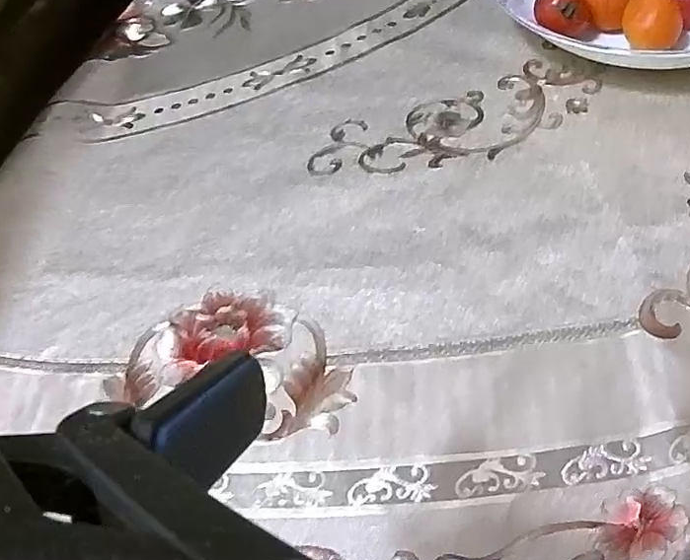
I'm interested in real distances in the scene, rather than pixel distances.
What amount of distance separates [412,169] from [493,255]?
6.4 cm

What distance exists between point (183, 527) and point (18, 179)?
0.338m

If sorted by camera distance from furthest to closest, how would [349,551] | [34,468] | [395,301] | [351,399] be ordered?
[395,301] > [351,399] > [349,551] > [34,468]

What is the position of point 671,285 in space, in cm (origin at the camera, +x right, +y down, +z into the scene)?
(12.3, 0.4, 26.0)

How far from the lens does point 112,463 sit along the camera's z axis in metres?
0.089

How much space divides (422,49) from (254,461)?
0.796 ft

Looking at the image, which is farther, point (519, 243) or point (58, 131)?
point (58, 131)

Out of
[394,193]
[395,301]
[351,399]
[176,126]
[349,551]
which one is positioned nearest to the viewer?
[349,551]

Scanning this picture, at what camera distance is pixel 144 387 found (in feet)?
0.928

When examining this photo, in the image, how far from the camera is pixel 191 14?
459mm

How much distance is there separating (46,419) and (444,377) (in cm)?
16.0

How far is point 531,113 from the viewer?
1.106 ft

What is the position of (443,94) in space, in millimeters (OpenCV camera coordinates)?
(49, -94, 361)

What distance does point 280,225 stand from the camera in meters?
0.325

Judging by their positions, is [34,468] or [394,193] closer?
[34,468]

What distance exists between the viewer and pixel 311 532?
23.4 cm

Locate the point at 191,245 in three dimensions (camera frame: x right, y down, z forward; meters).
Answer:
(-0.069, -0.014, 0.327)

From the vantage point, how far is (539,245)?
0.288m

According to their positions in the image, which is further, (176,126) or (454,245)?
(176,126)

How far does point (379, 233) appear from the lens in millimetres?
311

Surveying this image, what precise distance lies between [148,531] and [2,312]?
27.2cm

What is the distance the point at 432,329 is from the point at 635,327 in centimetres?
7.5

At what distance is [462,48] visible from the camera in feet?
1.247
